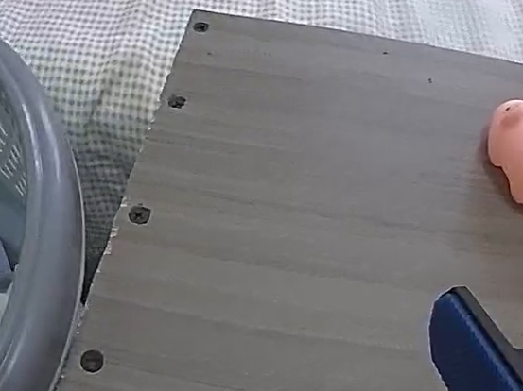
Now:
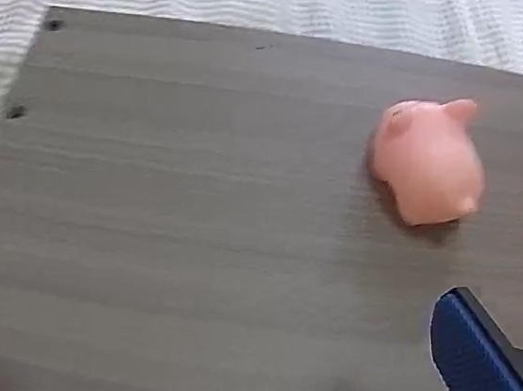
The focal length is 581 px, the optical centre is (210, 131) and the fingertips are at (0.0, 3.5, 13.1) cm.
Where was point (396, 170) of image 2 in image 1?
[509, 156]
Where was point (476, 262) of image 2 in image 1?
out of view
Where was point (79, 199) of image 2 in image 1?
[243, 178]
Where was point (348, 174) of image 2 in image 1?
[466, 160]
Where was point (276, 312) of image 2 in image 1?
[418, 273]
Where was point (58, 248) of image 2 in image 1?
[226, 220]
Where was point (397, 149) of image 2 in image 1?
[509, 139]
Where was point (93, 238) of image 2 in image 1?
[257, 211]
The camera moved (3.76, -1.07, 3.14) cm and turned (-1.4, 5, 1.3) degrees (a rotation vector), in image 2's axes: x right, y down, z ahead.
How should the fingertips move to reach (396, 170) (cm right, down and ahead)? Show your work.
Match in image 1: (509, 156)
Lens distortion: too large to triangulate
Depth ≈ 18.6 cm
Right of the camera ≈ 6.2 cm
Down from the camera ≈ 1.3 cm
From the fingertips = (right, down, depth) - fingertips = (6.2, 1.3, 18.6) - (0.0, 3.5, 13.1) = (6.2, -2.2, 5.5) cm
Between the fingers? no
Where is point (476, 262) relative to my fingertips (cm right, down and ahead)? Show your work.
Match in image 1: out of view, so can't triangulate
Depth ≈ 18.3 cm
Right of the camera ≈ 9.2 cm
Down from the camera ≈ 4.5 cm
From the fingertips = (right, down, depth) - fingertips = (9.2, 4.5, 18.3) - (0.0, 3.5, 13.1) = (9.2, 1.0, 5.2) cm
Between the fingers? no
